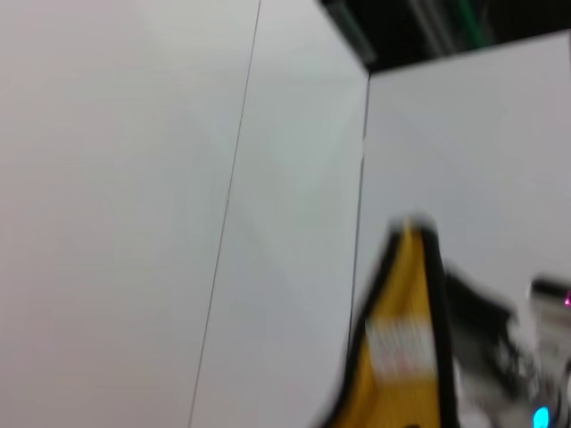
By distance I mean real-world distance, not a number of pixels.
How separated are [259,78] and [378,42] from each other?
2.16m

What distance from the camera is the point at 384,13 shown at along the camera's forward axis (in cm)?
267.9

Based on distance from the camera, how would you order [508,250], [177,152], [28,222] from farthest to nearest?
[508,250] > [177,152] > [28,222]

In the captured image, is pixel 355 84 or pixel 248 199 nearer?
pixel 248 199

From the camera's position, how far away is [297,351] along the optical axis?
32.32 inches

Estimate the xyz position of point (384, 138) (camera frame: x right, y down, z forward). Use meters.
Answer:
(0.207, -0.154, 1.077)

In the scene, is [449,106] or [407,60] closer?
[449,106]

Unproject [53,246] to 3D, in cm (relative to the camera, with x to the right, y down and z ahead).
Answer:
(-20.7, 2.8, 50.3)

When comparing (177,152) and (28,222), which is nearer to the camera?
(28,222)

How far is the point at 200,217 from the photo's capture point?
0.67m

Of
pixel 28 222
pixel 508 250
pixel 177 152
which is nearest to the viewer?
pixel 28 222

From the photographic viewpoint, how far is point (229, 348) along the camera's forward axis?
700mm

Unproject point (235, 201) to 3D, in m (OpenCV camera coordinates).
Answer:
(-0.059, -0.020, 0.738)

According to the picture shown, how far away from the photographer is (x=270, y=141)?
0.81 meters

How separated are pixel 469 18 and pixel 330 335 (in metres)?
2.00

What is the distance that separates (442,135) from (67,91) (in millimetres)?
716

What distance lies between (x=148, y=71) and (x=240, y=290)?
0.990 feet

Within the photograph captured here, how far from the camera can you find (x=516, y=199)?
36.09 inches

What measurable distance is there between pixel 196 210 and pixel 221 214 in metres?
0.05

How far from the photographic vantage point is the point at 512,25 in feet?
8.66

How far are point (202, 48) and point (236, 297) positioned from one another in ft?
1.07

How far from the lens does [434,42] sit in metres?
2.52

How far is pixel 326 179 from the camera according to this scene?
950 mm
